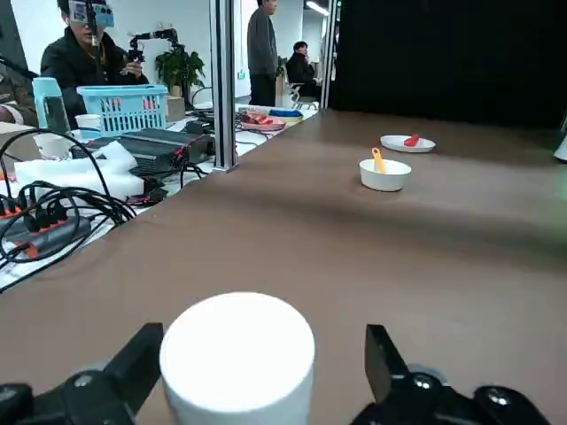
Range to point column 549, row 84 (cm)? 154.1cm
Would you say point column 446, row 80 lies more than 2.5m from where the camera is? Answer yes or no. no
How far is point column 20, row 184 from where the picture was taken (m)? 0.601m
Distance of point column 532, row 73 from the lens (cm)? 154.3cm
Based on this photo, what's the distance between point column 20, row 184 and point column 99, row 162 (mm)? 155mm
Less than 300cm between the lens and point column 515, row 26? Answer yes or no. yes
